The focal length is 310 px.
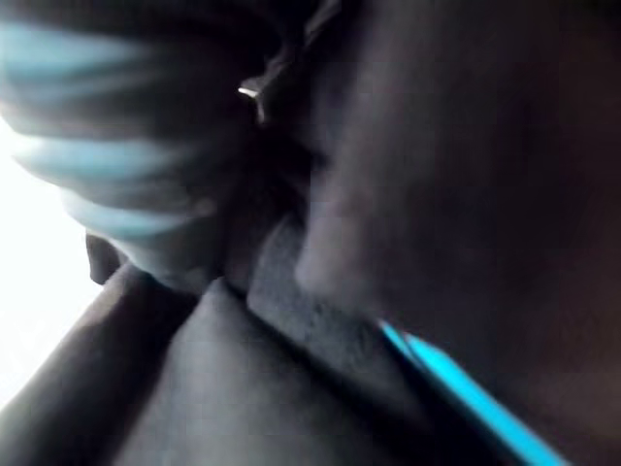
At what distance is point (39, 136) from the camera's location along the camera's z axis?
6.6 centimetres

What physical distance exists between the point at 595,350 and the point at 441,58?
93mm

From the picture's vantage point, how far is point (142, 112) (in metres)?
0.062

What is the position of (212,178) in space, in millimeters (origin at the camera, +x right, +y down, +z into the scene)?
(-21, -17, 75)

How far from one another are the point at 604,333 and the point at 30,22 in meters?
0.155

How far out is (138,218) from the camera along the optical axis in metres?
0.081

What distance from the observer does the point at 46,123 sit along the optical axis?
0.207 feet

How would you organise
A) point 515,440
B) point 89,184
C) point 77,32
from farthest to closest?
point 515,440
point 89,184
point 77,32

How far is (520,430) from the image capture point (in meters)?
0.096

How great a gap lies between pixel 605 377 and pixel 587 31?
0.092m

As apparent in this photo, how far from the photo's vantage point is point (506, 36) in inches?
2.79

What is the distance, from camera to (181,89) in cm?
6.1

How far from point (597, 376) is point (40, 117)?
157 millimetres

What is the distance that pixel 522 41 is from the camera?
72 mm

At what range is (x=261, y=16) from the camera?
0.198ft

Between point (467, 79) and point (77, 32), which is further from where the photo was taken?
point (467, 79)

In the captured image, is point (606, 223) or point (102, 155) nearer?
point (102, 155)

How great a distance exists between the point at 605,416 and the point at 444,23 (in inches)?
4.64

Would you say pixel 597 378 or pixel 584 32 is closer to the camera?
pixel 584 32

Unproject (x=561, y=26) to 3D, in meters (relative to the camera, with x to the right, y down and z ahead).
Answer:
(0.061, -0.051, 0.069)

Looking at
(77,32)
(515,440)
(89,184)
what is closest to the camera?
(77,32)

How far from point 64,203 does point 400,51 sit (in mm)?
94

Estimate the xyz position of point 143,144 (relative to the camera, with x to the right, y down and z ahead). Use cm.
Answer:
(-3.3, -2.2, 6.6)
